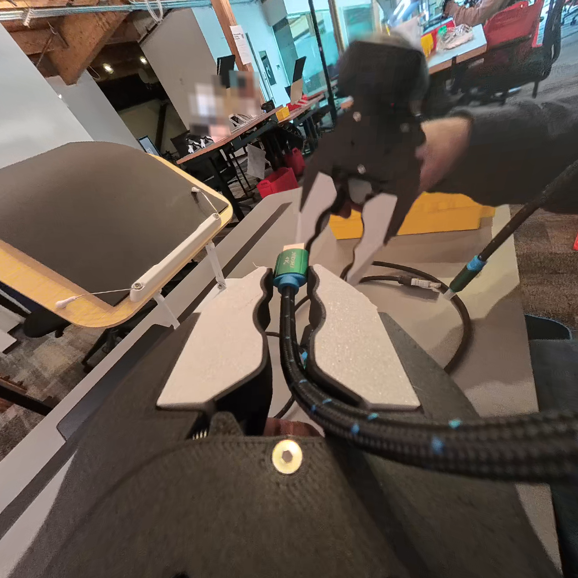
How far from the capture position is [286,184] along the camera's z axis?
9.577 ft

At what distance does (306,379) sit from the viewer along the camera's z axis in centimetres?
7.5

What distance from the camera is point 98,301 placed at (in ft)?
1.09

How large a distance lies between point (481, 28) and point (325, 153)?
2.46 m

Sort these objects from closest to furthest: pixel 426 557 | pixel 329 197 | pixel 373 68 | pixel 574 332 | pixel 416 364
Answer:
pixel 426 557 < pixel 416 364 < pixel 373 68 < pixel 329 197 < pixel 574 332

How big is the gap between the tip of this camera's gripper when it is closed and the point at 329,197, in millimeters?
120

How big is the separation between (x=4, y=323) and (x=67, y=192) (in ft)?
13.87

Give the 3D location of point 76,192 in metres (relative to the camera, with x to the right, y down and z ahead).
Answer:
(-0.355, -0.162, 0.406)

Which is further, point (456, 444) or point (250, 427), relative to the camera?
point (250, 427)

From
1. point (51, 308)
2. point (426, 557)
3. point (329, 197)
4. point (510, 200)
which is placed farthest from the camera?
point (51, 308)

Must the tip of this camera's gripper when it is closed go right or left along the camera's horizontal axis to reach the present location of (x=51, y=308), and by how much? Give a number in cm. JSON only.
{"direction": "left", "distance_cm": 30.5}

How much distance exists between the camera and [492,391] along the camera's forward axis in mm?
247

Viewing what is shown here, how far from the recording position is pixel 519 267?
112.5 centimetres

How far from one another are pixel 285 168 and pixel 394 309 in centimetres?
307.8

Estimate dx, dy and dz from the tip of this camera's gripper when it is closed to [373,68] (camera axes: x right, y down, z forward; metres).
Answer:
(0.044, -0.106, -0.014)

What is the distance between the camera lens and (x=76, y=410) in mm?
481

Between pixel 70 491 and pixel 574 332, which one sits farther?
pixel 574 332

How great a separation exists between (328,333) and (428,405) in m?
0.03

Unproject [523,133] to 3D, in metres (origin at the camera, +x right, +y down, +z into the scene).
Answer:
(0.222, -0.147, 0.230)

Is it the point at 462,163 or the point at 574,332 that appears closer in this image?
the point at 462,163

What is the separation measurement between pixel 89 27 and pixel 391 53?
7035 millimetres

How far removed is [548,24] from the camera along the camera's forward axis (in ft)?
5.28

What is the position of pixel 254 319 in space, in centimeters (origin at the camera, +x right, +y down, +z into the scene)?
(-1.3, 1.1, 9.0)

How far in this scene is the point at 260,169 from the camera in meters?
3.65

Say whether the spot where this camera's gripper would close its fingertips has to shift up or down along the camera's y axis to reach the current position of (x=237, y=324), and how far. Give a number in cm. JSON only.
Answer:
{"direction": "down", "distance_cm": 2.3}

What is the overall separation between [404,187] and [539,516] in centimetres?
27.3

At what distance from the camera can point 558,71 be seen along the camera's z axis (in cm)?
264.7
